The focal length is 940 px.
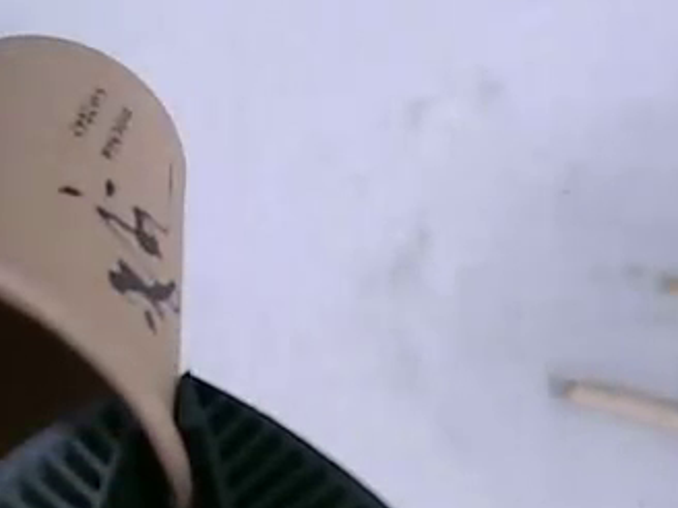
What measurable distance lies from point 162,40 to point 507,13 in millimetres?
78

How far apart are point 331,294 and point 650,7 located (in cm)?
9.1

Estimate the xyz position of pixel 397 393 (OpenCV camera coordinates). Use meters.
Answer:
(0.013, 0.031, 0.212)

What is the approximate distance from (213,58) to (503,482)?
11.3 cm

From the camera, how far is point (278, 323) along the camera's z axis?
0.213 meters

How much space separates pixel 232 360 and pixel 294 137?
5.3 centimetres

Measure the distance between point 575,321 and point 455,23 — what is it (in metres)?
0.069

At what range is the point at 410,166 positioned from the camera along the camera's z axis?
0.212 meters

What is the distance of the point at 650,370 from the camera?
0.210 metres

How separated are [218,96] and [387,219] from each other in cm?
4.8

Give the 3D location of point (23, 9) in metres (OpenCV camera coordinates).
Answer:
(-0.075, -0.059, 0.217)

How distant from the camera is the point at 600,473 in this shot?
210 millimetres

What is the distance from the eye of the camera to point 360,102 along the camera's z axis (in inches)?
8.39

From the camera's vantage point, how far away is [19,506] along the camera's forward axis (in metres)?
0.097

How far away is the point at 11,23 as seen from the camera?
217 millimetres

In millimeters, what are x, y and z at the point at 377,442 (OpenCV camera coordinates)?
(8, 42, 212)

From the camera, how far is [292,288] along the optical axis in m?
0.213

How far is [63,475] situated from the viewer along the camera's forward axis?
0.101 m
